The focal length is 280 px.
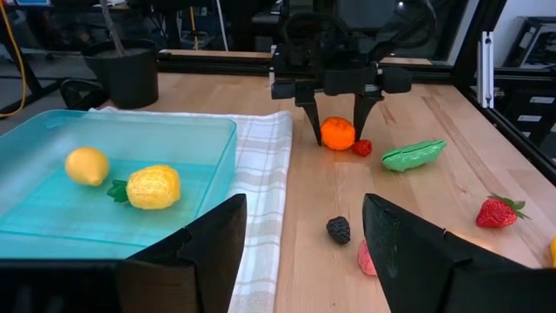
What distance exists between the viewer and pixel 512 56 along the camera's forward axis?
2939 millimetres

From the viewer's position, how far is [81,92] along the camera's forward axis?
524 mm

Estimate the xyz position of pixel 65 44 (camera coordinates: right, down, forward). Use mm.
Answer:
(-2489, -1328, 3220)

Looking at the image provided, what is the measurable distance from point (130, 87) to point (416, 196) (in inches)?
18.94

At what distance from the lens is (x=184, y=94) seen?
56.2 cm

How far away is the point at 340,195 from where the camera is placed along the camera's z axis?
33.8cm

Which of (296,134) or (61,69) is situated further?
(61,69)

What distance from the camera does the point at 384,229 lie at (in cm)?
8.6

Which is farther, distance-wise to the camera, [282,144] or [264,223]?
[282,144]

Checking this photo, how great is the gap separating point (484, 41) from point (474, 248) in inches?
25.13

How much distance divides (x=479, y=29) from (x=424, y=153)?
1.178 feet

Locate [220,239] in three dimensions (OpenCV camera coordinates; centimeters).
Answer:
(-1.6, 2.1, 7.5)

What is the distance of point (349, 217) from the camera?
311mm

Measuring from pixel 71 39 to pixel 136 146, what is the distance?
3.86 metres

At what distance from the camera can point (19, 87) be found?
254.4 centimetres

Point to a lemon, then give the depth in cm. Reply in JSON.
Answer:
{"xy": [87, 165], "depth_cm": 31.7}

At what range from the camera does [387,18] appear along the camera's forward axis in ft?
0.91

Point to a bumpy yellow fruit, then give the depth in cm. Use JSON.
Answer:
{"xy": [154, 186], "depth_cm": 28.4}

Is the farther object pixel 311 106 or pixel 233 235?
pixel 311 106
